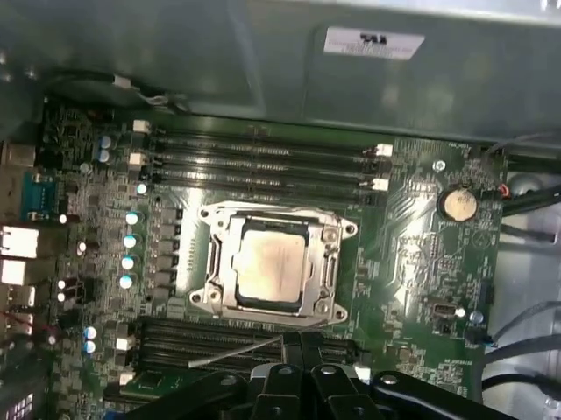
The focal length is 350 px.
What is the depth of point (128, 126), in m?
0.230
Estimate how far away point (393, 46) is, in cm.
11.4
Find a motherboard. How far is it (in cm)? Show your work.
Position in the image: (223, 234)
Edge pixels: (56, 260), (491, 301)
Size in pixels = √((491 − 56)² + (301 − 260)²) = 437 px
Physical size ≈ 28.8 cm
Depth = focal length × physical size ÷ size in pixels = 350 × 28.8 ÷ 437 = 23.1 cm
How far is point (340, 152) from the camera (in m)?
0.223
